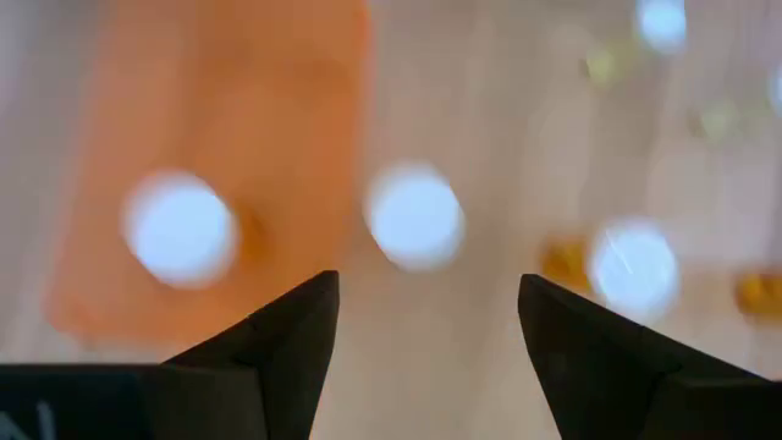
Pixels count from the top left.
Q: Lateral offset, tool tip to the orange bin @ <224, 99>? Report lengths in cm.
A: left by 11.9
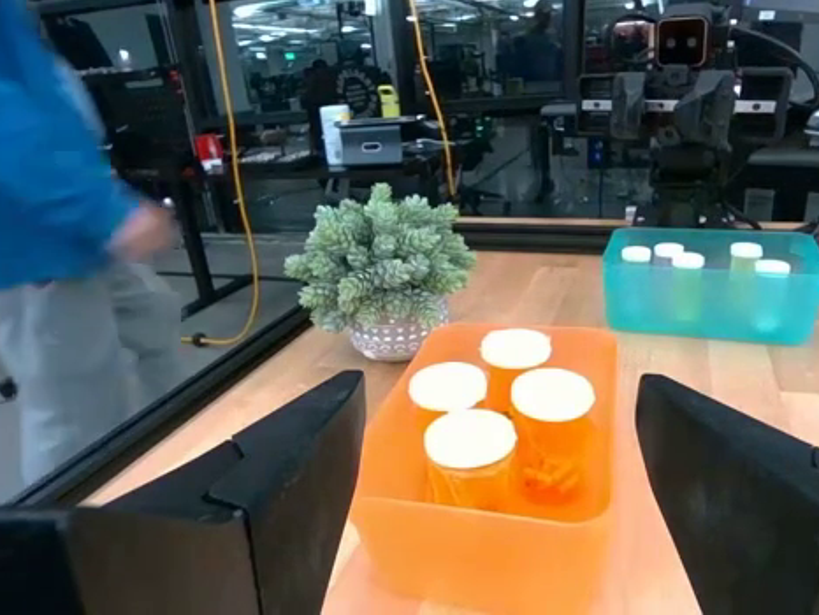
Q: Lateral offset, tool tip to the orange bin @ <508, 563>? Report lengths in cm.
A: right by 1.4
